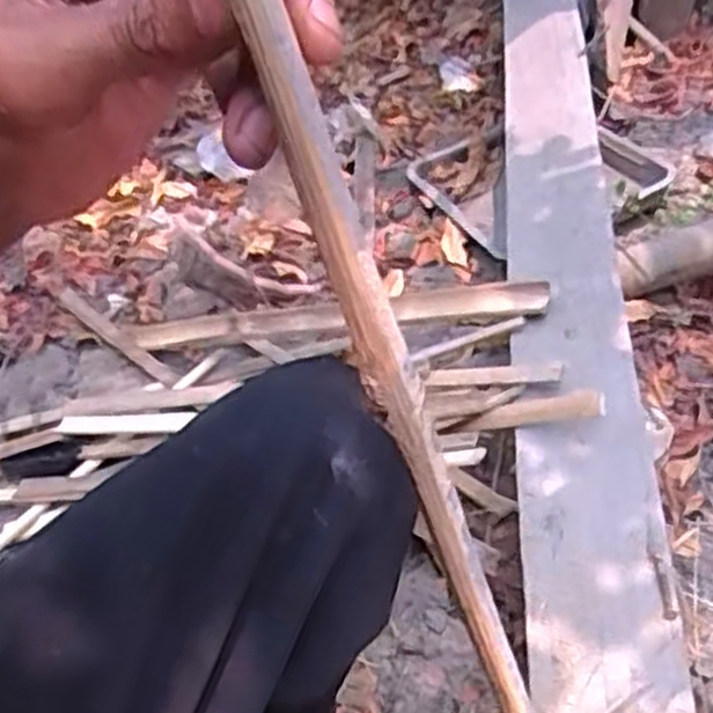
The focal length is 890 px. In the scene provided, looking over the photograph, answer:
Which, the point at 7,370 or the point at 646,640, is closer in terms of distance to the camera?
the point at 646,640

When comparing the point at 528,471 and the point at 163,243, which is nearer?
the point at 528,471

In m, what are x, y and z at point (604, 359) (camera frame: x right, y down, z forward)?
(0.227, 0.004, 0.805)

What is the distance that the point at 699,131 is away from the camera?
1.523m

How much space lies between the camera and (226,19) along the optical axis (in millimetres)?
200

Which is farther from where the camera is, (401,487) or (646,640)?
(646,640)

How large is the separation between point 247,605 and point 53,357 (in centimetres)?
101.2

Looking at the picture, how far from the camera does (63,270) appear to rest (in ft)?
4.970

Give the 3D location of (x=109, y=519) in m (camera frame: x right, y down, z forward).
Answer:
(-0.110, 0.074, 0.402)

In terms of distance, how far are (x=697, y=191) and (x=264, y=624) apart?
1.211 meters

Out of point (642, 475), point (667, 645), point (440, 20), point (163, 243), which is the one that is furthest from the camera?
point (440, 20)

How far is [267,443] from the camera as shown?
0.404 m

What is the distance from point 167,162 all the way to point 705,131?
38.75 inches

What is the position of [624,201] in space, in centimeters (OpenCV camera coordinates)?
(39.7, -22.4, 133.0)

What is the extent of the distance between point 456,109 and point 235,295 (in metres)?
0.823

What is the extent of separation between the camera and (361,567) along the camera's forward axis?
405mm

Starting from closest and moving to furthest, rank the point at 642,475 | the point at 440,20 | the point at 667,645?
the point at 667,645
the point at 642,475
the point at 440,20

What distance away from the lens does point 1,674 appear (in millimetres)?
376

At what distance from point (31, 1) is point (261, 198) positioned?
4.497ft

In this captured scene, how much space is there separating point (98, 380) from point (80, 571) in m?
0.894

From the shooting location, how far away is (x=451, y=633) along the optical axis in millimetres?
773

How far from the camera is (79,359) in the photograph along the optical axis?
130.8 centimetres

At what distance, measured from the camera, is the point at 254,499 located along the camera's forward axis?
39.4 cm
